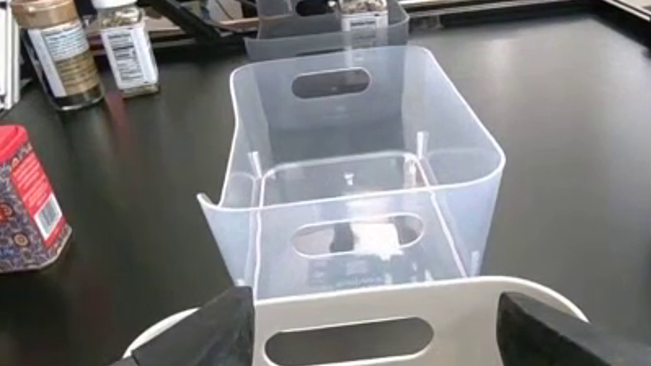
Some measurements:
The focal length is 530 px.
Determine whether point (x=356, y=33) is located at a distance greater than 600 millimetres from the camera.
No
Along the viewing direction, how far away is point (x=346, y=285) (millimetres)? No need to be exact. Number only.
255
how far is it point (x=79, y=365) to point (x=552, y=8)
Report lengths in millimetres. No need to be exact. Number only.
728
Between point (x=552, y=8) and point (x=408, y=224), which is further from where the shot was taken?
point (x=552, y=8)
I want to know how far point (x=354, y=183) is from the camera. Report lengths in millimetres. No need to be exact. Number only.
401
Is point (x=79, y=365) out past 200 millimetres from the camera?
Yes
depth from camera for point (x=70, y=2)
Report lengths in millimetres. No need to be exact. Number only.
605
